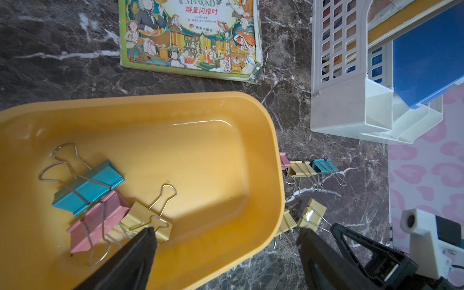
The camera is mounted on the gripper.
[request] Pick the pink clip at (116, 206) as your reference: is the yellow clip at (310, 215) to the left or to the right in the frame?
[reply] right
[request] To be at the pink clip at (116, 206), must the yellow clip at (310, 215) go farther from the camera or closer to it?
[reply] closer
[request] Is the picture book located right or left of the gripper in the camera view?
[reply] left
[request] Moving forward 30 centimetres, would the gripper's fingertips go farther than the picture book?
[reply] yep
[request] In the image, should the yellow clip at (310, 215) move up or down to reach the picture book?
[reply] up
